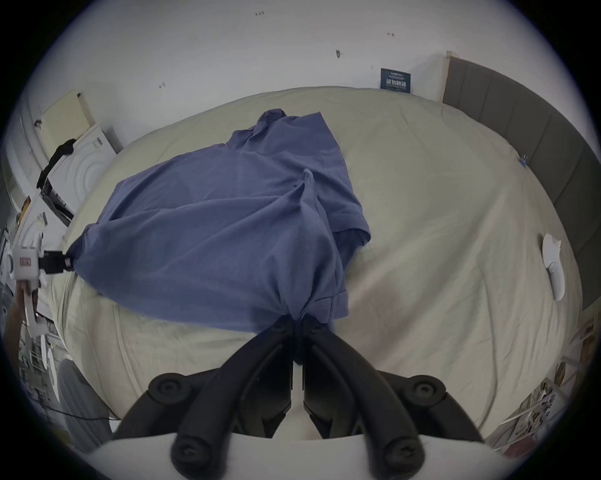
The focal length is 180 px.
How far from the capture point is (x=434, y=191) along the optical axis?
19.6cm

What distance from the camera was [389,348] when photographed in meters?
0.115

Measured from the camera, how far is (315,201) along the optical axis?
161 millimetres

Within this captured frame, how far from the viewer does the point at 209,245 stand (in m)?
0.161

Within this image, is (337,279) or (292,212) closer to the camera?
(337,279)

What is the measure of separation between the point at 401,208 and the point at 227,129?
434mm

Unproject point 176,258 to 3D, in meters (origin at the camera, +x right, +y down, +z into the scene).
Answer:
(-0.135, 0.020, 0.163)

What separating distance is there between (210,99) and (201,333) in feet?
3.594

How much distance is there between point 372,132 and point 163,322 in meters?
0.436

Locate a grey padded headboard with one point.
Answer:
(520, 130)

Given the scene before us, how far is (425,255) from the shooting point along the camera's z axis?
0.153 metres

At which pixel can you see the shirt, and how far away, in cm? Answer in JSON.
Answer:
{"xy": [211, 233], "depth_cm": 17.3}

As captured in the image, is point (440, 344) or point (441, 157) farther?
point (441, 157)

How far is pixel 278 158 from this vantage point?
9.30 inches

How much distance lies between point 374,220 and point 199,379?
19.4cm

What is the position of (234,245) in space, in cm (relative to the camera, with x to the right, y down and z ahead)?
(-6.3, 0.5, 16.2)

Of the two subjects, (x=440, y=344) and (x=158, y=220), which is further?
(x=158, y=220)

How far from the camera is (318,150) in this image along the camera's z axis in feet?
0.786

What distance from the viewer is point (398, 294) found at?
0.138 metres
